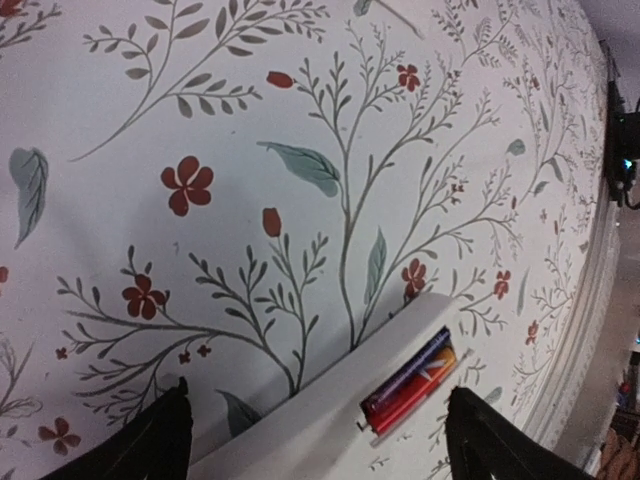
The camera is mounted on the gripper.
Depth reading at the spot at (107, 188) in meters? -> 0.085 metres.
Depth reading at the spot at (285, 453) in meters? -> 0.090 metres.
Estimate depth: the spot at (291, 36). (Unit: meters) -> 0.110 metres.
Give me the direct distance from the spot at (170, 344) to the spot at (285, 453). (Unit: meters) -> 0.049 metres.
